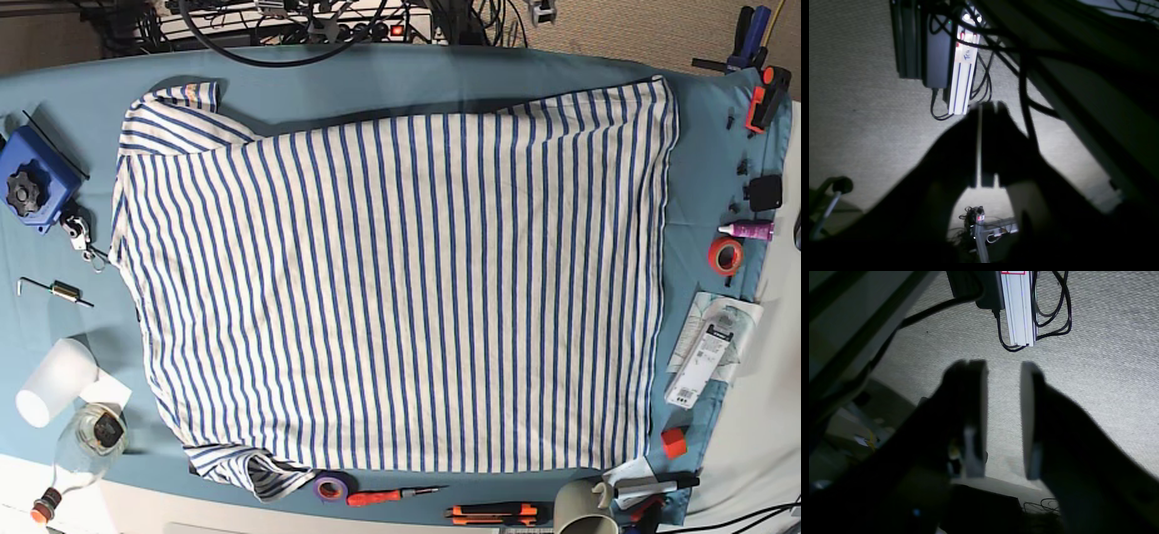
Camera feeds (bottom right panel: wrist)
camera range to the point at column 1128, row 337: 23.2 inches
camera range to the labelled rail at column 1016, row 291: 21.7 inches
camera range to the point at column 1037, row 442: 3.5 inches
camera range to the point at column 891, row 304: 6.9 inches
